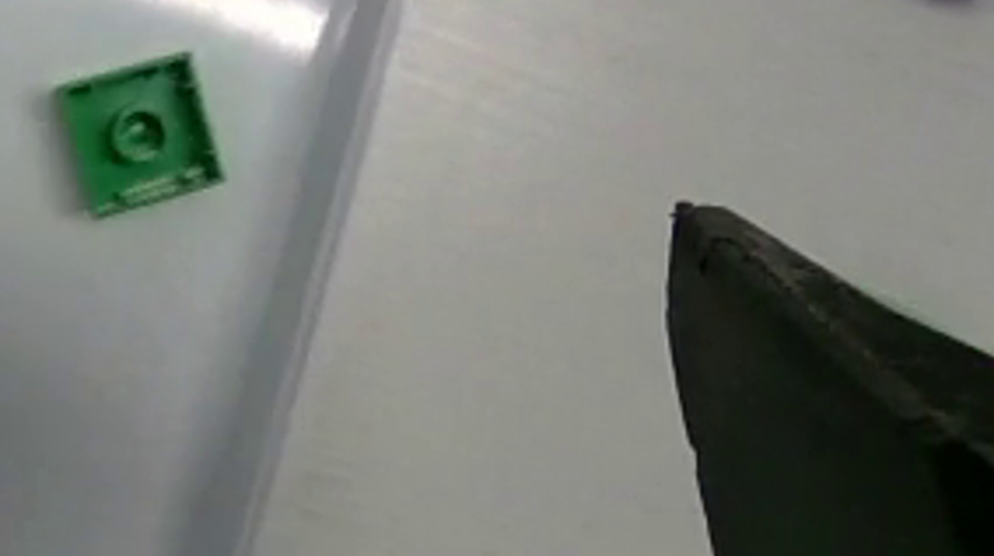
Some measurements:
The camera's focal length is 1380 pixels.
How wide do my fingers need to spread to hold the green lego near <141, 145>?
3.1 centimeters
